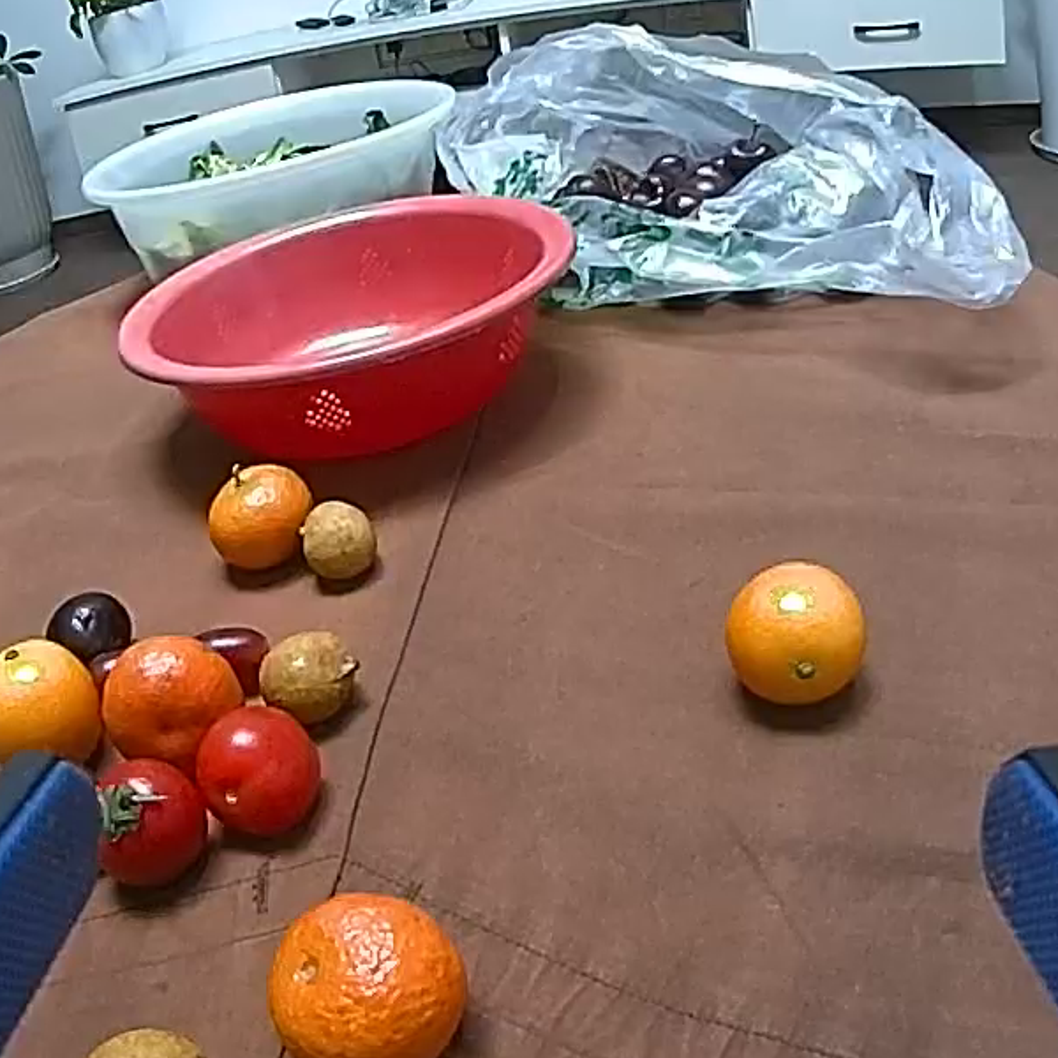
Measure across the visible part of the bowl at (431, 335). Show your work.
True span ≈ 14.9 cm
Edge pixels: (177, 388), (561, 271)
Span in pixels = √((561 − 177)² + (388 − 271)²) = 401 px
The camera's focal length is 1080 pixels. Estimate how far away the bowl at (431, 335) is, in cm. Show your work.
Depth = focal length × true span / span in pixels = 1080 × 14.9 / 401 = 40.1 cm
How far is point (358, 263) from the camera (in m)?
0.530
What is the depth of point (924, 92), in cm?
231.6
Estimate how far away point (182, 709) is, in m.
0.266
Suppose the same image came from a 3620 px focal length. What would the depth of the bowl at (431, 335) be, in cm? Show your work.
Depth = focal length × true span / span in pixels = 3620 × 14.9 / 401 = 134.5 cm
